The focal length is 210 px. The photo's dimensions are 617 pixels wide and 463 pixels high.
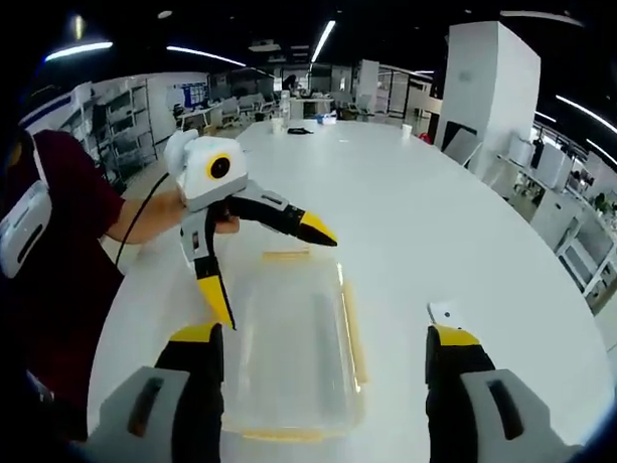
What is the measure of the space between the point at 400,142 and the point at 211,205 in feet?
3.84

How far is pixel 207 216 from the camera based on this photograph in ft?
0.69

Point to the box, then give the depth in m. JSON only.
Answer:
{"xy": [292, 363], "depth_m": 0.221}

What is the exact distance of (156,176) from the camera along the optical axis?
9.982 ft

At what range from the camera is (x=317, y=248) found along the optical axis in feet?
1.26

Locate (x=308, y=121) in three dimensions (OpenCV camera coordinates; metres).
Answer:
(-0.012, -0.866, 1.509)

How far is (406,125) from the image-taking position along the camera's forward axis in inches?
47.28

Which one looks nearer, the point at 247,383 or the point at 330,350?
the point at 247,383

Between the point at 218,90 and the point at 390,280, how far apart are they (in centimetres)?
842.5

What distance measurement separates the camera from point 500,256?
344 mm

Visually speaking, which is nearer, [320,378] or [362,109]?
[320,378]

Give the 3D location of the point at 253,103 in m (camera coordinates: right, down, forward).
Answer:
(-1.850, -4.124, 5.775)

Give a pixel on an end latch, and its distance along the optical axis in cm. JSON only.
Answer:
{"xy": [286, 254], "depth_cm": 37.0}

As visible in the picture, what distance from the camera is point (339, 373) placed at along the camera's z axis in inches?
8.24

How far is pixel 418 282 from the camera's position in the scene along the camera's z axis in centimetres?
31.3

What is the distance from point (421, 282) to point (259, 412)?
310 mm

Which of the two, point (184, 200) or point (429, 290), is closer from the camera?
point (184, 200)

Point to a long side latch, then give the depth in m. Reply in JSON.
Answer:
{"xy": [352, 339], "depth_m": 0.246}

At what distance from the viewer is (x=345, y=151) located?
846 mm

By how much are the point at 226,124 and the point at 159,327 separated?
619.5cm
